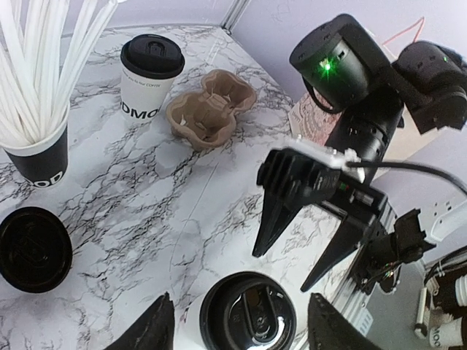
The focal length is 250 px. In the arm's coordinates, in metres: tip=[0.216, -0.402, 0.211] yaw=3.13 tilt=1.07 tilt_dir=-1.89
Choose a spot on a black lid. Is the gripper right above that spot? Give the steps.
Black lid: pixel (151, 56)
Where the gripper would land: (156, 311)
Offset right in the picture ≈ -0.076 m
Offset up in the picture ≈ 0.266 m
Picture right, in the arm's axes = (cos(yaw), sin(yaw)) = (cos(3.13), sin(3.13)) = (-1.000, 0.012)
Picture up, in the arm's axes = (-sin(yaw), cos(yaw)) = (-0.012, -1.000)
Move = offset right × picture right + offset up × picture up = -0.076 × (-1.000, 0.012) + 0.266 × (-0.012, -1.000) = (0.073, -0.267) m
New position = tip + move = (0.216, -0.402) + (0.073, -0.267) = (0.289, -0.669) m
Distance to move = √(0.073² + (-0.267)²) = 0.277 m
Lined up (within 0.02 m)? 0.277 ≥ 0.02, so no
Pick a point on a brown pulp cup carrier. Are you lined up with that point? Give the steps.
Brown pulp cup carrier: pixel (201, 117)
Where the gripper would land: (156, 311)
Offset right in the picture ≈ 0.030 m
Offset up in the picture ≈ 0.304 m
Picture right, in the arm's axes = (cos(yaw), sin(yaw)) = (cos(3.13), sin(3.13)) = (-1.000, 0.012)
Picture up, in the arm's axes = (-sin(yaw), cos(yaw)) = (-0.012, -1.000)
Move = offset right × picture right + offset up × picture up = 0.030 × (-1.000, 0.012) + 0.304 × (-0.012, -1.000) = (-0.034, -0.304) m
New position = tip + move = (0.216, -0.402) + (-0.034, -0.304) = (0.182, -0.706) m
Distance to move = √((-0.034)² + (-0.304)²) = 0.306 m
Lined up (within 0.02 m)? 0.306 ≥ 0.02, so no
